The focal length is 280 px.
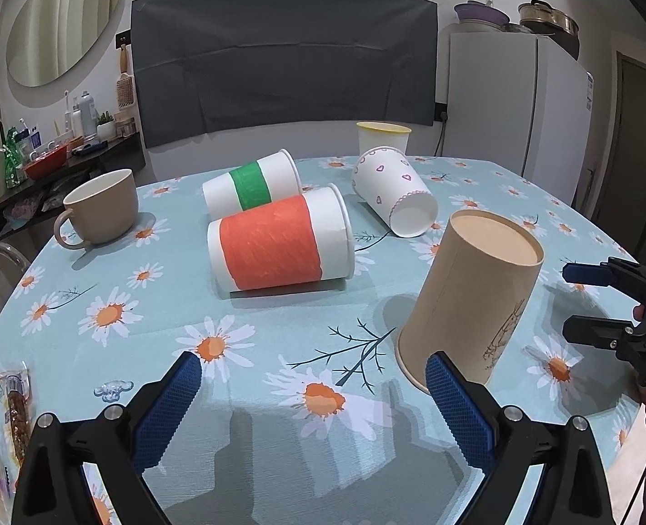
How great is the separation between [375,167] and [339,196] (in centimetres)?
12.7

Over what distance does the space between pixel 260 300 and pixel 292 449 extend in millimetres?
110

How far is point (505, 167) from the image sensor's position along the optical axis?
822 mm

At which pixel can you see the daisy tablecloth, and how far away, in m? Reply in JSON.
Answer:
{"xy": [267, 325], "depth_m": 0.176}

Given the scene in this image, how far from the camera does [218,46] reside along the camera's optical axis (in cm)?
67.9

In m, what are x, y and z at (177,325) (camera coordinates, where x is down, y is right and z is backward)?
(0.043, -0.100, -0.172)

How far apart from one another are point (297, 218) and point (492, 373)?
0.519 ft

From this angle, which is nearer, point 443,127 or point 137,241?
point 137,241

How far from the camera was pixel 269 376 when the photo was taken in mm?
145

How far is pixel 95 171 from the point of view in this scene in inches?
21.36

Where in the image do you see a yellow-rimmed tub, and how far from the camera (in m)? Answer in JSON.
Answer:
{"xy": [383, 137], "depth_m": 0.315}

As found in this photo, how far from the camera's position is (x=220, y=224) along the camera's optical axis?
0.176 metres

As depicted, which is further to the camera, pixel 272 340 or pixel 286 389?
pixel 272 340

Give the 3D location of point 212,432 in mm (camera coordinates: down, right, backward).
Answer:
(85, -55, -114)

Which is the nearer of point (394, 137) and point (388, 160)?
point (388, 160)

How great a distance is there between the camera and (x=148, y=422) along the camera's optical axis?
0.059 metres

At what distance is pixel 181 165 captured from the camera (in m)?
0.883

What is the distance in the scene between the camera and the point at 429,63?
0.891 m

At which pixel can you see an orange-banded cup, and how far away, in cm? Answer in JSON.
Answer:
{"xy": [277, 243], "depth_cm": 16.9}

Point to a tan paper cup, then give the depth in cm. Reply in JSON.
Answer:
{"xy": [472, 293], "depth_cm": 10.5}

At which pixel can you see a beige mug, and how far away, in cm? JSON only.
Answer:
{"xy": [102, 207], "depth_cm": 23.0}

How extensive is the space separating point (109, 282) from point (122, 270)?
0.067 ft

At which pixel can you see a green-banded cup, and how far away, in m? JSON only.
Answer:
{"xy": [252, 184], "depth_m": 0.247}
